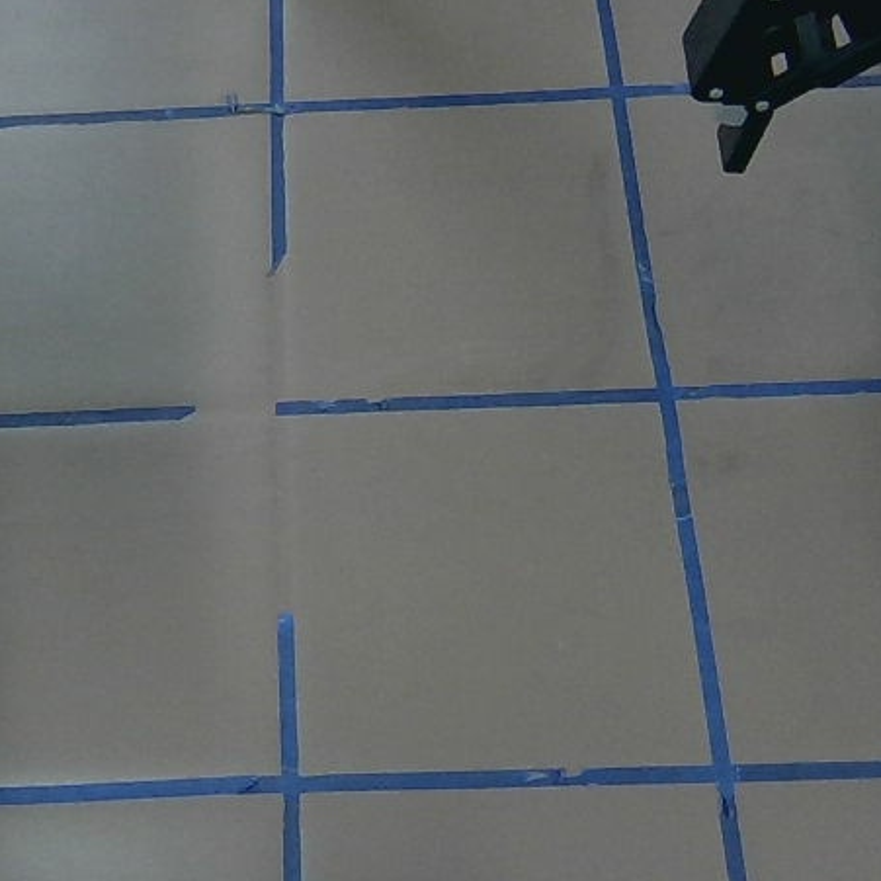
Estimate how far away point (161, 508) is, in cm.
86.1
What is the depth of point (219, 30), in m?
1.011
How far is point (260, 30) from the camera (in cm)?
101.0
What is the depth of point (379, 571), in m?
0.834
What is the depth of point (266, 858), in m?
0.769
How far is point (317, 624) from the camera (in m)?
0.824
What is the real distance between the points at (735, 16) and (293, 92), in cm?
56.6
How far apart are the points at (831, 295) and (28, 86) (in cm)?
57.7
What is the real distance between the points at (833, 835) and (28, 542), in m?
0.498
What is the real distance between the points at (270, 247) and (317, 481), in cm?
17.7
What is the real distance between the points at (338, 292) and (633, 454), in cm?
21.9
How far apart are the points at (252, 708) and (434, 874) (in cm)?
13.8
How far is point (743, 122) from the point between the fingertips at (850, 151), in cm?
5.7
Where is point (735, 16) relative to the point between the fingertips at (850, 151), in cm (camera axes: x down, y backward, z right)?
-2.8, 7.8, -7.2
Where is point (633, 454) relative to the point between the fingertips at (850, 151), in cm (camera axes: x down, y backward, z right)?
12.2, -33.4, 1.0
